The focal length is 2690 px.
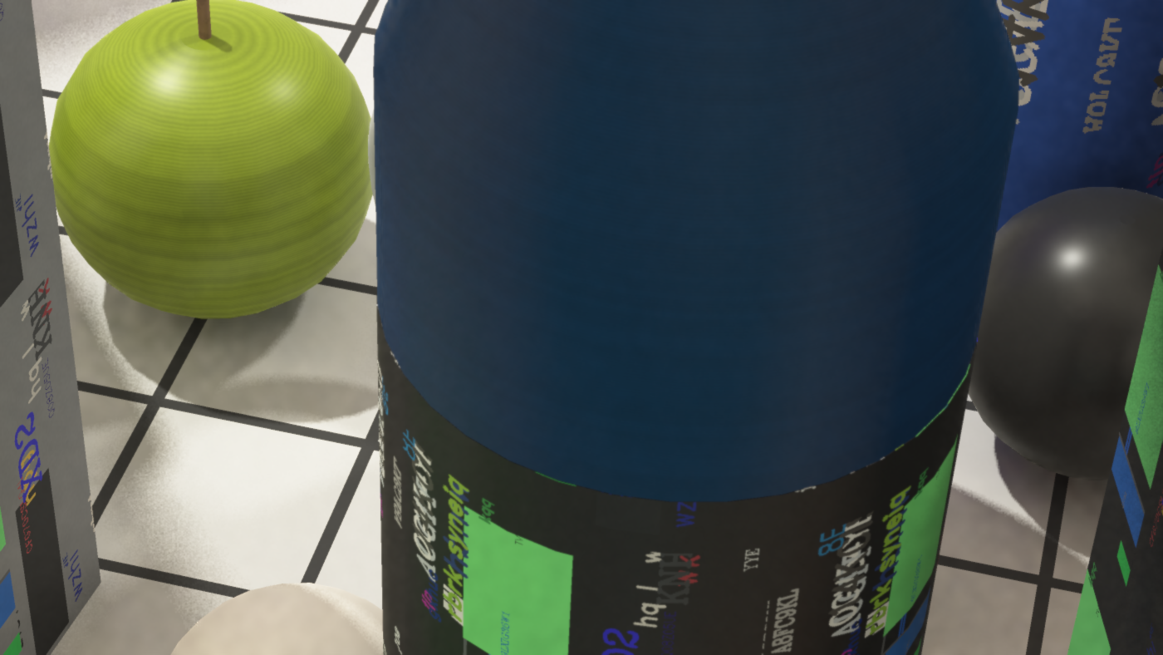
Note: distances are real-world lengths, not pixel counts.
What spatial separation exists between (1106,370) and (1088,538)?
0.136 feet

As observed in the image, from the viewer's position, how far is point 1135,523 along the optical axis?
1.287 ft

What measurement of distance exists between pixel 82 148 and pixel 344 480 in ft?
0.270

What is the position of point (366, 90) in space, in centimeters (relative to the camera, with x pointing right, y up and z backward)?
(-4.9, 5.5, -62.0)

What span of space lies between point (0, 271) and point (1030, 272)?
0.627ft

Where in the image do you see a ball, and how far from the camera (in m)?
(1067,325), 0.496 m

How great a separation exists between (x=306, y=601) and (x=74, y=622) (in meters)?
0.076

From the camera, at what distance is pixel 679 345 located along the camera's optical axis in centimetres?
29.6

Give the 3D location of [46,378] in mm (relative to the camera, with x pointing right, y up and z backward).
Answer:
(-90, -9, -455)

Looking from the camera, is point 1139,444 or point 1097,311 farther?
point 1097,311

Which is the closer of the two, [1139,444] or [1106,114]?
[1139,444]

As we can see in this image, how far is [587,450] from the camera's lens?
1.016ft

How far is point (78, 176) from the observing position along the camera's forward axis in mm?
526

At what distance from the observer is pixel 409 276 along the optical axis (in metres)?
0.315

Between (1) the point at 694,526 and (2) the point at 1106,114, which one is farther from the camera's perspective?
(2) the point at 1106,114

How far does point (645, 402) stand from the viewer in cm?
30.3

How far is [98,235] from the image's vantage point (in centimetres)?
52.9

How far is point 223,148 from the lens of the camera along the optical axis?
51.7 centimetres
